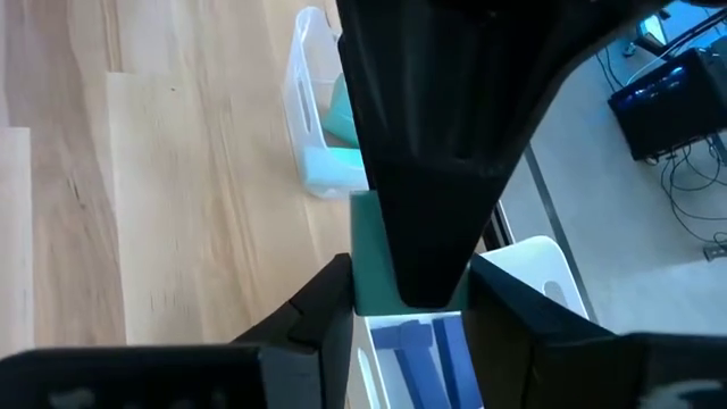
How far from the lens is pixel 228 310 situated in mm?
262

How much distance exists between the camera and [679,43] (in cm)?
276.7

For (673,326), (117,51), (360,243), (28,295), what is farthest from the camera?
(673,326)

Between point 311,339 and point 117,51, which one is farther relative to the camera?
point 117,51

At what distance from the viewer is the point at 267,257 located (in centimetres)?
28.6

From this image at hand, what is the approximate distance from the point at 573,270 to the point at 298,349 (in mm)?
2016

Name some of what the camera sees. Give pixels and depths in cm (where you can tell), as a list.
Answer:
- clear bin (324, 125)
- block (366, 256): 9.1 cm

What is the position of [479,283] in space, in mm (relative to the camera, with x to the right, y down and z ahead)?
(25, 18, 85)

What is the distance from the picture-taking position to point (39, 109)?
0.825 feet

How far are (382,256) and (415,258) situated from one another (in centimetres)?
1.4

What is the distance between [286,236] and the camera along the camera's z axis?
298mm

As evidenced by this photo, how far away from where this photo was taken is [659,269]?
83.32 inches

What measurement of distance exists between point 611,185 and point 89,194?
254.3cm

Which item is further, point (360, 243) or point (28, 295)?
point (28, 295)

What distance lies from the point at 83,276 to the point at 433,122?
26.5cm

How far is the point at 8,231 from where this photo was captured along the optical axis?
0.223m

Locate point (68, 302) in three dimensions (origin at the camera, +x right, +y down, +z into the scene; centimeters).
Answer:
(-18.6, 5.9, 22.4)

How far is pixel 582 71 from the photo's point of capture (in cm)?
250.6
